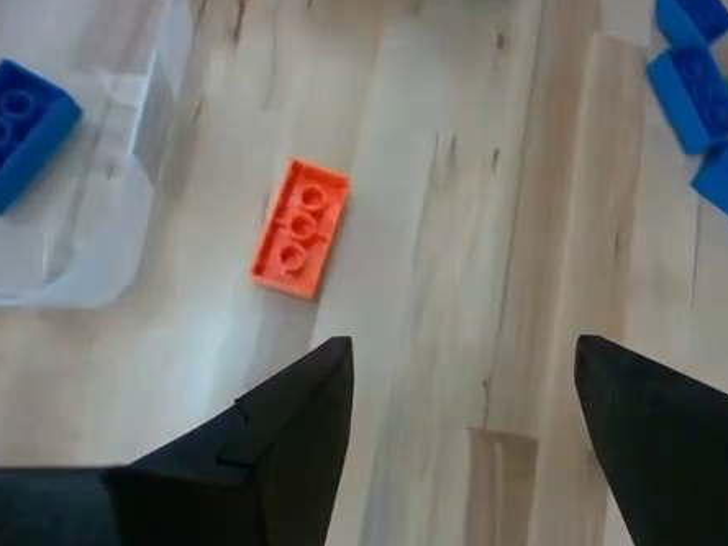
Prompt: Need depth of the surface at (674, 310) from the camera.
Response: 30 centimetres.

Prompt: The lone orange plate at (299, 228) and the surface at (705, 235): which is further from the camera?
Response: The surface at (705, 235).

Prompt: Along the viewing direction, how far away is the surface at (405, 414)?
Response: 28 centimetres.

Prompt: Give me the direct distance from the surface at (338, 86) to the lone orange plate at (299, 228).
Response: 9 centimetres.

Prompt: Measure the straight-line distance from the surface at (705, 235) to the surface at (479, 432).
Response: 19 centimetres.

